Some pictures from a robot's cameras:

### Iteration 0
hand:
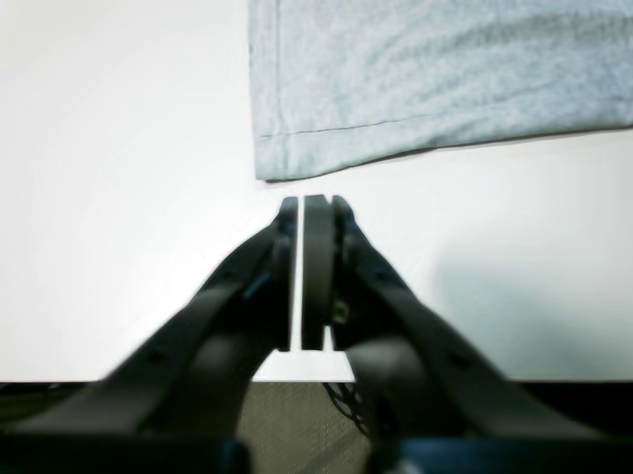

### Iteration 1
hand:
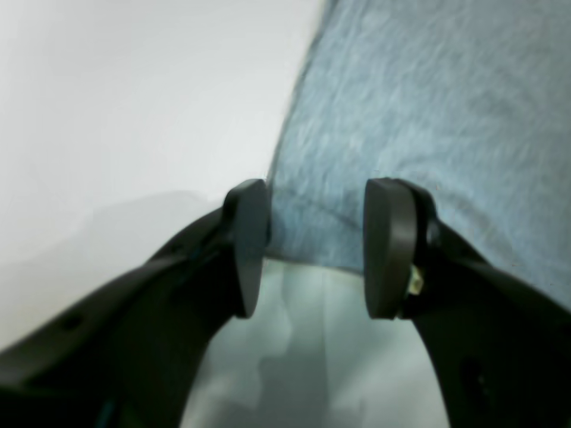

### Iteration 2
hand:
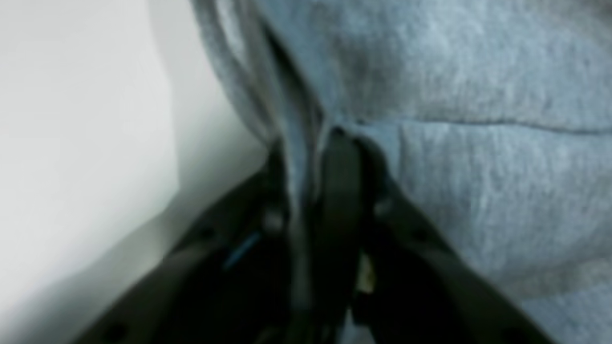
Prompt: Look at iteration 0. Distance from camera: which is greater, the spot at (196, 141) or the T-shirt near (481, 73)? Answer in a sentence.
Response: The spot at (196, 141) is deeper.

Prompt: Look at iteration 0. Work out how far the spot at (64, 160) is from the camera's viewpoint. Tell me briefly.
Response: Close to 27.3 centimeters.

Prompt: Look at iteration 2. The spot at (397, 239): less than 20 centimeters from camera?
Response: Yes

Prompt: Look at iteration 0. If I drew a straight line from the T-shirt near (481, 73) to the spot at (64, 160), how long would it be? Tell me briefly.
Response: Roughly 30.0 centimeters in a straight line.

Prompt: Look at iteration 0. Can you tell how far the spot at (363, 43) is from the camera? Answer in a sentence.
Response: I'd estimate 23.8 centimeters.

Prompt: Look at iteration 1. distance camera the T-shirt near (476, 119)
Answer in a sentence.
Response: It's about 20.2 centimeters away.

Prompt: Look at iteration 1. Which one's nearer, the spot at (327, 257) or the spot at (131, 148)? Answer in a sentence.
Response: The nearer one is the spot at (131, 148).

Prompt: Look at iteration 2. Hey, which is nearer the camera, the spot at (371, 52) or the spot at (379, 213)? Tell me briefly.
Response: the spot at (379, 213)

